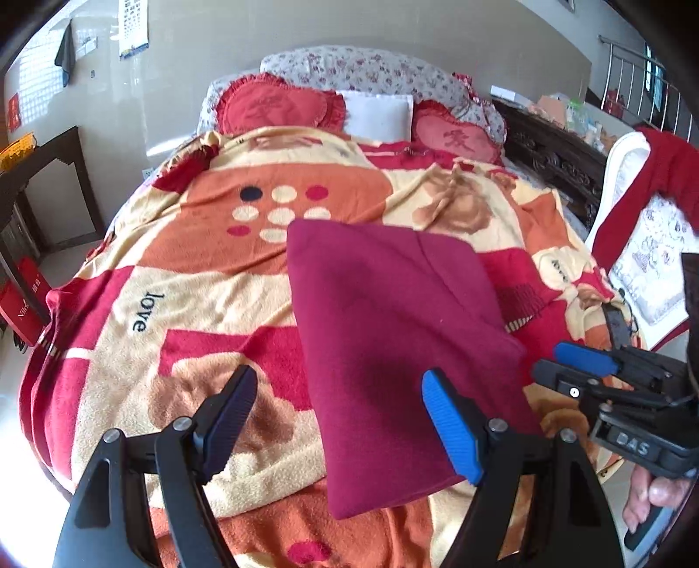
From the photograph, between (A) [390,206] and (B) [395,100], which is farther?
(B) [395,100]

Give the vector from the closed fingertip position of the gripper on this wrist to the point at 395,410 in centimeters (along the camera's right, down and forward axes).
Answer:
(3.6, 3.3, 2.1)

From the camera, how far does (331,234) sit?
0.259 metres

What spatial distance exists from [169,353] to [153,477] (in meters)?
0.121

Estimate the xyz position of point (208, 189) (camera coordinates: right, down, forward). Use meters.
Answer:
(-0.210, -0.178, 0.374)

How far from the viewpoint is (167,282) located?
268 millimetres

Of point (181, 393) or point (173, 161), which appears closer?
point (181, 393)

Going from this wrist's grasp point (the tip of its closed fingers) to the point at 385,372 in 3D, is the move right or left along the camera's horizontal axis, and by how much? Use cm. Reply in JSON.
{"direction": "right", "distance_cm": 3.1}

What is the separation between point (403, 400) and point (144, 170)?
1702 millimetres

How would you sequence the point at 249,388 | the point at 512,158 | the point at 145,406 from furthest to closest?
the point at 512,158
the point at 145,406
the point at 249,388

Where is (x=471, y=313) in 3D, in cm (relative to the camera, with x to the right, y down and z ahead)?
(11.0, 1.1, 20.2)

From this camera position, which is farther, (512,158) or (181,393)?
(512,158)

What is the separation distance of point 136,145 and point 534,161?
2.117m

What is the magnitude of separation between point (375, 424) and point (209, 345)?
0.171 meters

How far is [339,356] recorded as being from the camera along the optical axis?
0.173 m

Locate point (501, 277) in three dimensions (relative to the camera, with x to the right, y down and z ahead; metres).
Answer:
(0.234, -0.031, 0.332)

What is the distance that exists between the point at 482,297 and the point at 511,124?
148.1 cm

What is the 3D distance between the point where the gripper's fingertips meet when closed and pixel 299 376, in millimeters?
111

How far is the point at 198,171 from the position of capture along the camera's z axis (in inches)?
15.88

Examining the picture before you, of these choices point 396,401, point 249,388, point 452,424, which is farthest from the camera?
point 396,401

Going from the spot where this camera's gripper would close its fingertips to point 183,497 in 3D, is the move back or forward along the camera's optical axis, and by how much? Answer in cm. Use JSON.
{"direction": "back", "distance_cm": 8.6}

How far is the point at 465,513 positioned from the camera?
5.64 inches

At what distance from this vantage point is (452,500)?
0.153 metres

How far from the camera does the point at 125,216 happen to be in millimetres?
344

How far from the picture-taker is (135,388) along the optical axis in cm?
18.7

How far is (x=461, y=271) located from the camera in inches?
9.08

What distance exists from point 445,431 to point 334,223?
226 mm
